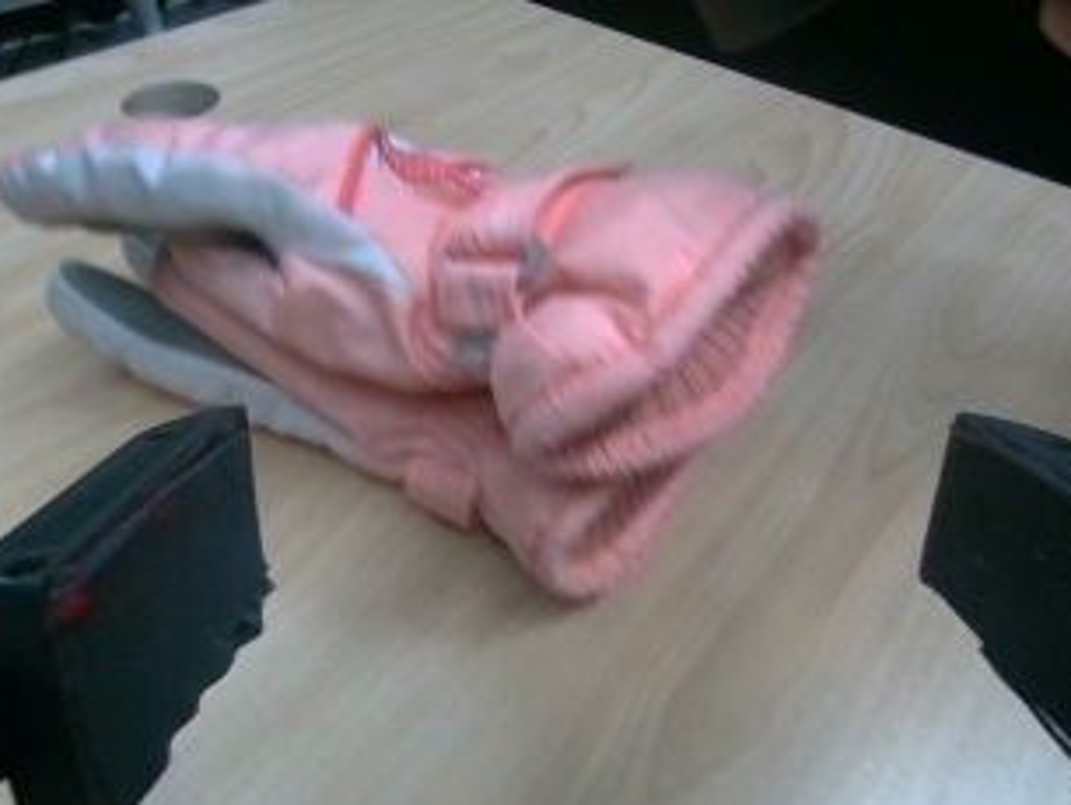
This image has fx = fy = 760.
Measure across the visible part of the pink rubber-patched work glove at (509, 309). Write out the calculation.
Real size ≈ 16.0 cm
Edge pixels: (149, 123), (727, 423)
Apparent size = √((727 − 149)² + (423 − 123)²) = 651 px
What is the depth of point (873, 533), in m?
0.228
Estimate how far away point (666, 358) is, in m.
0.154
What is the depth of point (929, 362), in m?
0.282
